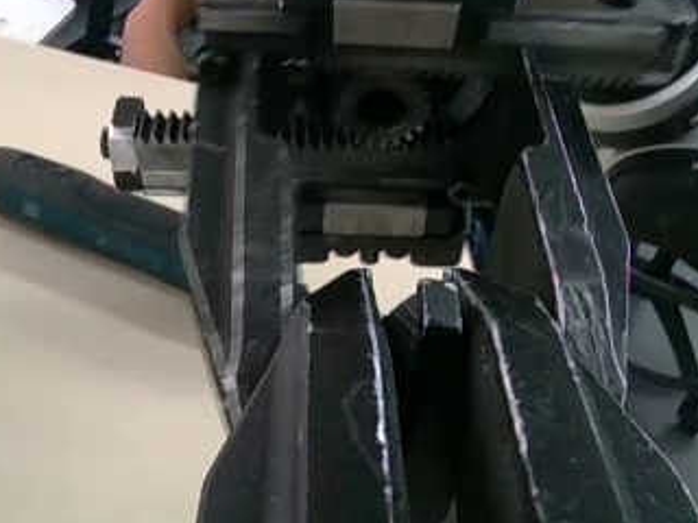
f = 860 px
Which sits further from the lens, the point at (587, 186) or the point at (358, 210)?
point at (358, 210)
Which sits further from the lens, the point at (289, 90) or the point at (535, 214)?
point at (289, 90)
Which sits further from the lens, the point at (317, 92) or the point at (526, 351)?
point at (317, 92)
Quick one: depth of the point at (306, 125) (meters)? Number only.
0.140
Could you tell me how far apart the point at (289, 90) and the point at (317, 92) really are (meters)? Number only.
0.005
